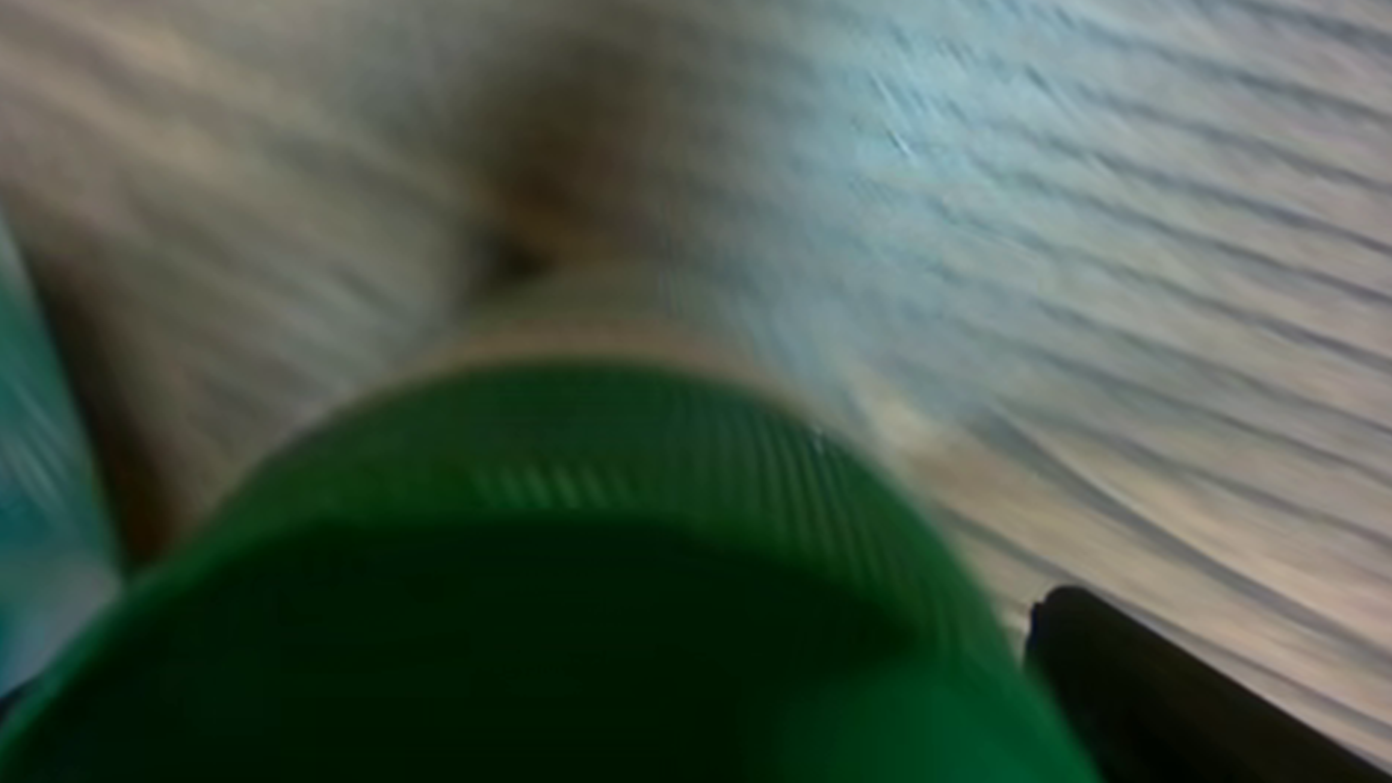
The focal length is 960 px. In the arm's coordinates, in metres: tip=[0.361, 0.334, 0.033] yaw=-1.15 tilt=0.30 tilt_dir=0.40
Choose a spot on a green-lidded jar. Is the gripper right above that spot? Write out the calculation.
Green-lidded jar: pixel (577, 592)
Spot straight below the gripper: (650, 502)
Offset right in the picture: about -0.005 m
Offset up in the picture: about 0.018 m (measured in the arm's xy plane; from this camera angle, the point appears below the landing spot)
Picture right, in the arm's axes = (cos(yaw), sin(yaw)) = (cos(-1.15), sin(-1.15)) = (0.408, -0.913)
Picture up, in the arm's axes = (-sin(yaw), cos(yaw)) = (0.913, 0.408)
Move = offset right * picture right + offset up * picture up = -0.005 * (0.408, -0.913) + 0.018 * (0.913, 0.408) = (0.014, 0.012) m
Target = tip + move = (0.361, 0.334) + (0.014, 0.012) = (0.375, 0.346) m
Distance to move = sqrt(0.014^2 + 0.012^2) = 0.018 m
Lined up (within 0.02 m)? 0.018 < 0.02, so yes
